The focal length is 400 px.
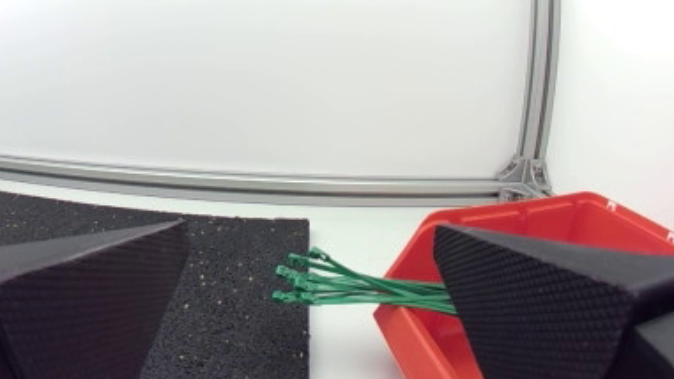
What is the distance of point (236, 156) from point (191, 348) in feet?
1.28

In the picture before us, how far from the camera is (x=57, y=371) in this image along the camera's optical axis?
0.05 metres

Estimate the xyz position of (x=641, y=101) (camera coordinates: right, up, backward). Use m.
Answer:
(0.374, 0.089, -0.380)

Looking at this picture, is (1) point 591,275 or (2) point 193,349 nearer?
(1) point 591,275

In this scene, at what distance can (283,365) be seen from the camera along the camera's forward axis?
288mm

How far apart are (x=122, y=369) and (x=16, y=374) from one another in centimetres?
3.3

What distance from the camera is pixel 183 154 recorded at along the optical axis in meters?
0.63

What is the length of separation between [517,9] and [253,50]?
0.44 meters

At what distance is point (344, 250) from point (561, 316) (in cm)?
44.2

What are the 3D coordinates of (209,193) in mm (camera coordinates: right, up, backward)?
(-197, -10, -607)

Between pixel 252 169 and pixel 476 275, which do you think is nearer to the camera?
pixel 476 275

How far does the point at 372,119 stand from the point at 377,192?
11.4 centimetres

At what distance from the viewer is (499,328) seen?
0.07m

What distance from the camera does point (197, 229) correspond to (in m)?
0.49

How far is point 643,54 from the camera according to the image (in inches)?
14.34

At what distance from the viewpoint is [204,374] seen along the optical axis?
268 mm

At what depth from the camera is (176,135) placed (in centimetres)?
61.6

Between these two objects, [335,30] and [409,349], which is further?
[335,30]

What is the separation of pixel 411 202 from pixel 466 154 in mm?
130

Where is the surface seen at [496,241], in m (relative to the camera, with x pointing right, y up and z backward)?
(0.032, -0.011, -0.077)

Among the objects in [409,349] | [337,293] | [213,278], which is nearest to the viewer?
[409,349]

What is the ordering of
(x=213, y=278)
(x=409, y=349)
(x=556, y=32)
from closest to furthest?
(x=409, y=349) < (x=213, y=278) < (x=556, y=32)

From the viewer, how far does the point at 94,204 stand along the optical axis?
50.9cm
